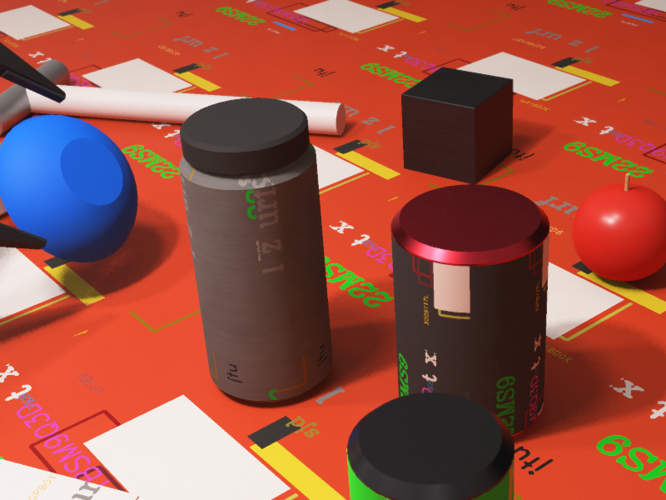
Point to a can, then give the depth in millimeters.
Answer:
(473,298), 508 millimeters

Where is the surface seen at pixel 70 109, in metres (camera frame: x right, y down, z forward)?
(-0.218, -0.117, 0.939)

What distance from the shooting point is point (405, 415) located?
366mm

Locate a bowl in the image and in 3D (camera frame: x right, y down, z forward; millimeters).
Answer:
[68, 187], at (-153, -36, 655)

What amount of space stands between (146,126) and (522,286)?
491 millimetres

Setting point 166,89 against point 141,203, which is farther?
point 166,89

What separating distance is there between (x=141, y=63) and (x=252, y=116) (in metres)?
0.534

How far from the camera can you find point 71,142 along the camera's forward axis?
66.7 cm

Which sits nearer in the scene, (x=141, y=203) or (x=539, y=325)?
(x=539, y=325)

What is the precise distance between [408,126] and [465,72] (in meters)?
0.063

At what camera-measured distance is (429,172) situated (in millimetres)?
814

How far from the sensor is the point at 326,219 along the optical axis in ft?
2.514

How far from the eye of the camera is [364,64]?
1.013 m

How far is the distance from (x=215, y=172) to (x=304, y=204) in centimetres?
4.7

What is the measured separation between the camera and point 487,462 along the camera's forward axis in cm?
34.4

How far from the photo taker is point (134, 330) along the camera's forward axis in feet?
2.178

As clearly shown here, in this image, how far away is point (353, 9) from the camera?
3.772 feet

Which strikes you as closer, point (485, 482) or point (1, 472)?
point (485, 482)

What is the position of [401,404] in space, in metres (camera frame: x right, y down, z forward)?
(0.023, 0.051, 0.371)
